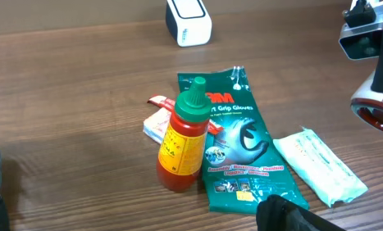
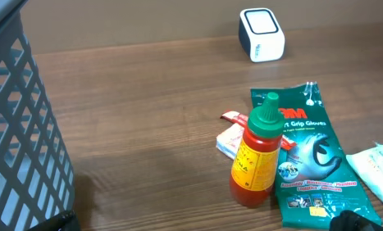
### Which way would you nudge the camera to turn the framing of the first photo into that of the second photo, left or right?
left

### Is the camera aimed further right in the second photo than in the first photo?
no

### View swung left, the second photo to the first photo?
no

